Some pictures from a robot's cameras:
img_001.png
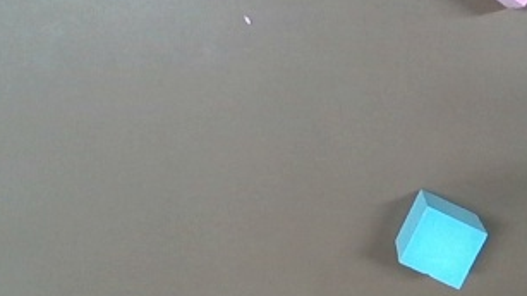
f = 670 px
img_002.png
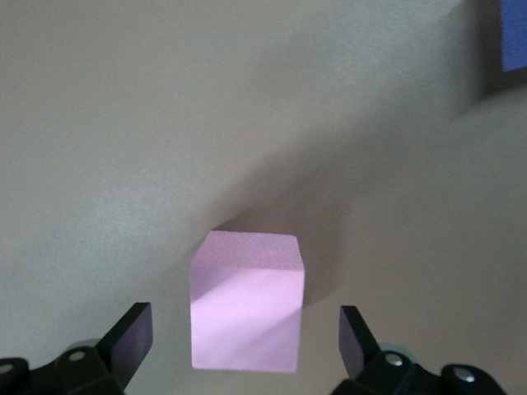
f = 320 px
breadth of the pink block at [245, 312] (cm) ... 5.7
